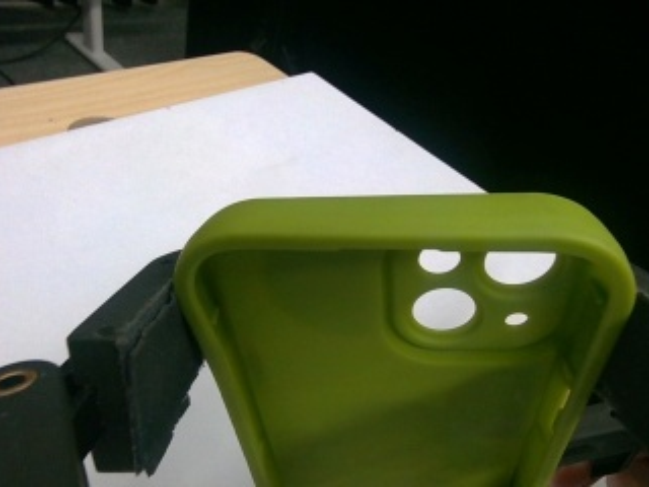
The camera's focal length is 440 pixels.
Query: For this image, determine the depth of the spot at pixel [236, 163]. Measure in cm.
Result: 36.0cm from the camera.
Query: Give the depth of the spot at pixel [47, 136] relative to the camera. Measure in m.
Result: Roughly 0.317m from the viewpoint.
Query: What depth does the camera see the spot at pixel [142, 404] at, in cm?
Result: The spot at pixel [142, 404] sits about 7.0cm away.
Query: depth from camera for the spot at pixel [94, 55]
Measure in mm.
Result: 1607mm or so.
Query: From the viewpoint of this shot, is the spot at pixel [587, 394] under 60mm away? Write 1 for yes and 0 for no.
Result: 0
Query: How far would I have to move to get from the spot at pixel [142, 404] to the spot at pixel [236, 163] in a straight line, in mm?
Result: Estimated: 307mm.
